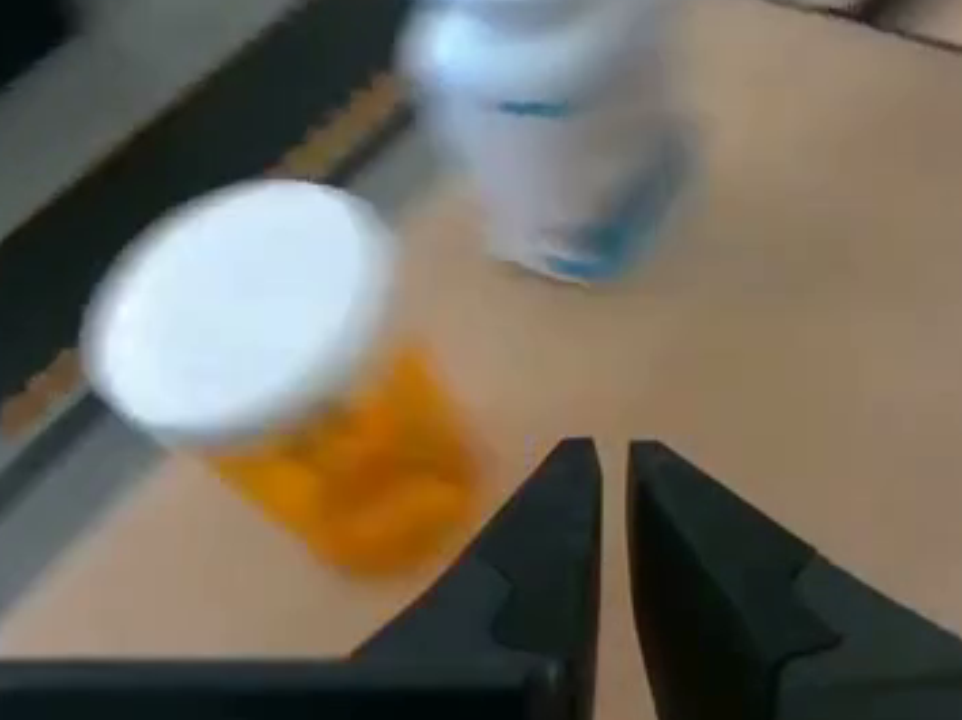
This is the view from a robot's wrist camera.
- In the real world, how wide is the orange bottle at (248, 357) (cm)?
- around 4.3 cm
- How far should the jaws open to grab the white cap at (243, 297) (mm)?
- around 47 mm
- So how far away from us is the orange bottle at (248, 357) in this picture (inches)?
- around 4.8 in
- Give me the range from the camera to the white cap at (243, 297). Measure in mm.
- around 128 mm
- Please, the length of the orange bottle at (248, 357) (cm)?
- around 7.6 cm
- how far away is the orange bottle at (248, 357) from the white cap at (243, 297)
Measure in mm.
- around 11 mm
